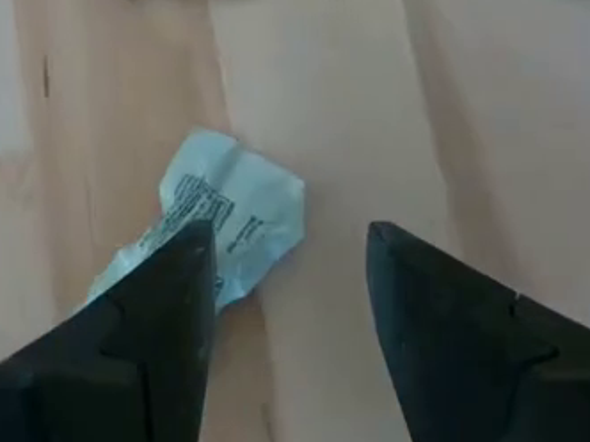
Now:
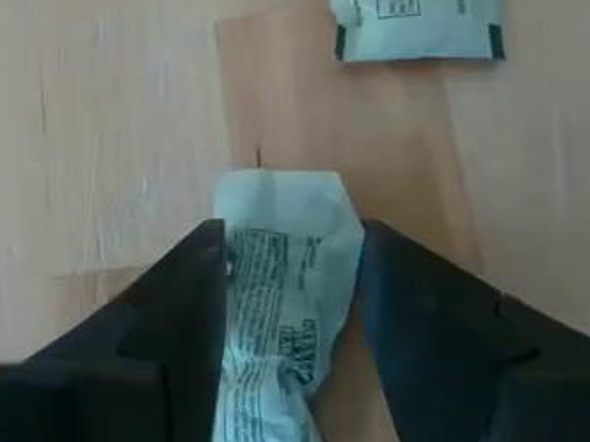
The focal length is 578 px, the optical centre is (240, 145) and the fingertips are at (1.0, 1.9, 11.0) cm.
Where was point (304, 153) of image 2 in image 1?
[88, 67]
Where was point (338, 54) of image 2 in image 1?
out of view
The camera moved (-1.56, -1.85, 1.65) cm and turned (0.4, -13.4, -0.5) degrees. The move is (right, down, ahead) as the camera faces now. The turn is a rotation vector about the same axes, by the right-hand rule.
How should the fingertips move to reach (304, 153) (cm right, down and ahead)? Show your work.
Match in image 1: (88, 67)
Lens distortion: small
Without the rotation = (88, 67) rotated by (-0.4, 13.4, 0.5) degrees = (227, 73)
Parallax in y = 73 - 153 = -80 px
Pixels from centre = 73 - 145 = -72 px
Depth = (focal length * move down - pixels from centre * move ahead) / parallax = (578 * (-1.85) - (-72) * 1.65) / (-80) = (-1069.3 - (-118.8)) / (-80) = -950.5 / (-80) = 11.9 cm
Right of the camera = (x - centre x) * depth / focal length = (304 - 240) * 11.9 / 578 = 1.3 cm
Down from the camera = (y - centre y) * depth / focal length = (153 - 145) * 11.9 / 578 = 0.2 cm
From the fingertips = (right, down, depth) - fingertips = (1.3, 0.2, 11.9) - (1.0, 1.9, 11.0) = (0.3, -1.7, 0.9) cm
Between the fingers? maybe
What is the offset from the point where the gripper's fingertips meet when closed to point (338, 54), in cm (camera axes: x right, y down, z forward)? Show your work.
Match in image 1: out of view, so can't triangulate
Estimated depth: about 10.9 cm
Right of the camera = (x - centre x) * depth / focal length = (338 - 240) * 10.9 / 578 = 1.8 cm
Down from the camera = (y - centre y) * depth / focal length = (54 - 145) * 10.9 / 578 = -1.7 cm
From the fingertips = (right, down, depth) - fingertips = (1.8, -1.7, 10.9) - (1.0, 1.9, 11.0) = (0.8, -3.6, -0.1) cm
Between the fingers? no
